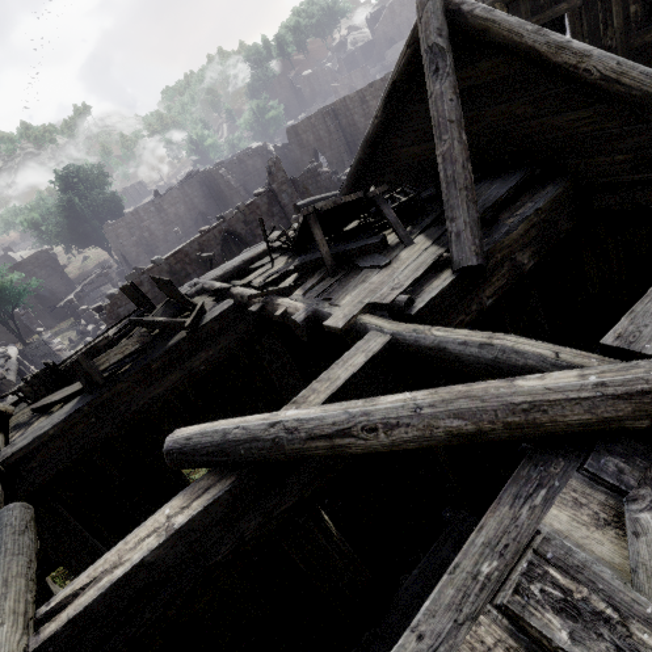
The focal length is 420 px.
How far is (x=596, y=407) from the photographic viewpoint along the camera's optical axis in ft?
8.62

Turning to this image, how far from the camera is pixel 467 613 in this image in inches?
90.3

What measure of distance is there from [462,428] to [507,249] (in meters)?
3.83

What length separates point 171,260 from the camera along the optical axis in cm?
2114

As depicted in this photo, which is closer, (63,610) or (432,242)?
(63,610)

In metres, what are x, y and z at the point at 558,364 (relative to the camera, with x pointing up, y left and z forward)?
(-0.31, -1.91, 3.40)

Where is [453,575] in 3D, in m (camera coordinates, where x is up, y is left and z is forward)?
(-1.49, -0.76, 2.48)

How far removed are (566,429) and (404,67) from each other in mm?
7350

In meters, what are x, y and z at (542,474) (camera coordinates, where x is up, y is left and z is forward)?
(-0.98, -1.44, 2.73)

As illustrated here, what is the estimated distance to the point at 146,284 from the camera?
67.5 ft

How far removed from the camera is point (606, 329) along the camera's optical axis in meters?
8.40

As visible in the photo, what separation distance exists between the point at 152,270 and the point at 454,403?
2023 cm

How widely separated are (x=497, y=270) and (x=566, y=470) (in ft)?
12.3

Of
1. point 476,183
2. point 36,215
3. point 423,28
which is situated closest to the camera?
point 423,28

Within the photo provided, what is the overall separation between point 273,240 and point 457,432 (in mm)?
6710

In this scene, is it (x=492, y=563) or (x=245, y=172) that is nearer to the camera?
(x=492, y=563)

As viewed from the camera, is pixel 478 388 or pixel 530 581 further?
pixel 478 388

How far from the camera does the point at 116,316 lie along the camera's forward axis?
19.9 m

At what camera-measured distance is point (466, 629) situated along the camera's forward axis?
7.35 ft

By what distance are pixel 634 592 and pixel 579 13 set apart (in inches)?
462

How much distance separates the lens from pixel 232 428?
4035 mm

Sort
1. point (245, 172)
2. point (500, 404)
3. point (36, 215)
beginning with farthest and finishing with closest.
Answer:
point (36, 215) → point (245, 172) → point (500, 404)

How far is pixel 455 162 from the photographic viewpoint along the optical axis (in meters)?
5.67
